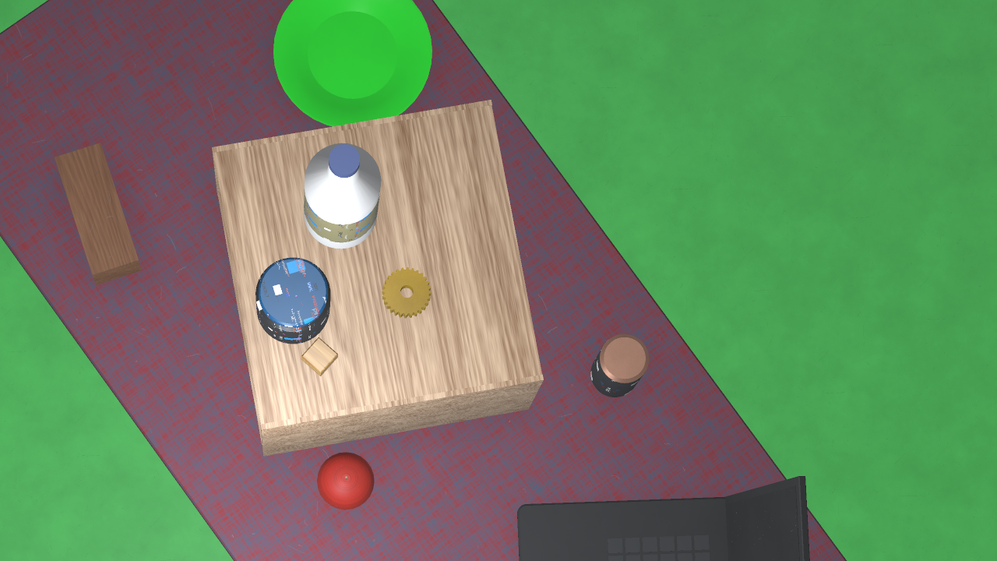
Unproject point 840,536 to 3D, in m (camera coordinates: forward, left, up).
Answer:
(4.908, -0.441, -0.330)

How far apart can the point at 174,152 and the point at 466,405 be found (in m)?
0.459

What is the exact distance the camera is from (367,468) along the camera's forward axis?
162.28 inches

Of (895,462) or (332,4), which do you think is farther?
(895,462)

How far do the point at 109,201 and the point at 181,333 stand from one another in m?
0.171

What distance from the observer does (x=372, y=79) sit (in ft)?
13.879

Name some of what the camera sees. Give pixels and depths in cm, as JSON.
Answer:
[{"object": "jar", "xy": [293, 300], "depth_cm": 381.4}, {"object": "bottle", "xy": [341, 195], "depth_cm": 372.5}]

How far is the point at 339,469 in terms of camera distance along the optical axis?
4.110m

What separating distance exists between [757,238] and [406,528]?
97.0cm

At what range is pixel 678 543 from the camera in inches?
163.81

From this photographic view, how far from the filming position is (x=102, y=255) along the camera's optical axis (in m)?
4.115

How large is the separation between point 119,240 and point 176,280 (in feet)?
0.326

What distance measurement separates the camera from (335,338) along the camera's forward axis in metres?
3.929

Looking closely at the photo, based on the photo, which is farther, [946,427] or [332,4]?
[946,427]

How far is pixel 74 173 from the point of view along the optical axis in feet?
13.539

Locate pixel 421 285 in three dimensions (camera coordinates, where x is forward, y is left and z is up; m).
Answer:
(3.922, 0.079, -0.005)

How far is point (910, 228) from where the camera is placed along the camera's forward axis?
16.320 ft
